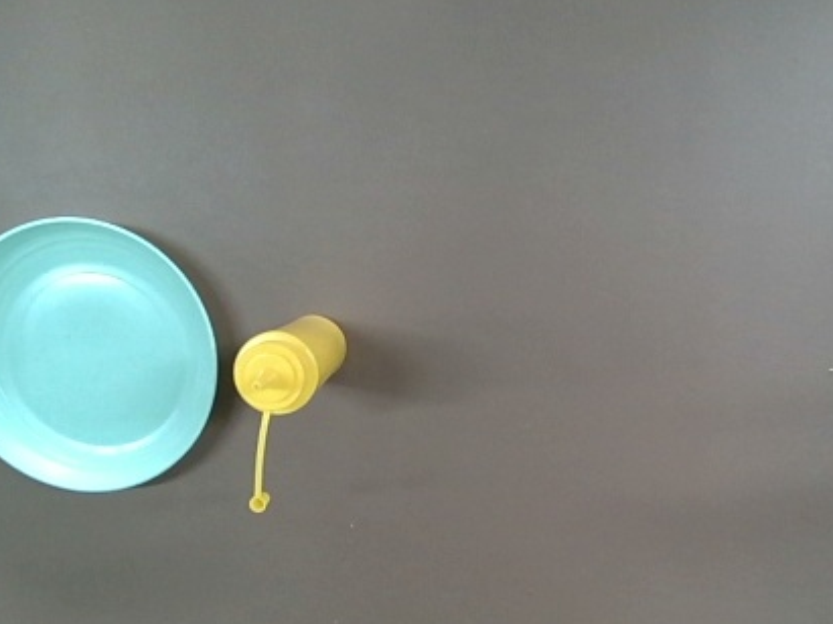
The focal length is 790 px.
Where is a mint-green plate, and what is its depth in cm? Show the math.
Location: (80, 347)
Edges: (80, 219), (80, 489)
Apparent size = 489 - 219 = 270 px
True size ~ 19.7 cm
Distance from the camera = focal length * true size / apparent size = 790 * 19.7 / 270 = 57.6 cm
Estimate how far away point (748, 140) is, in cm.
55.0
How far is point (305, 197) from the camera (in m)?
0.561
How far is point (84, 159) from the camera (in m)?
0.558
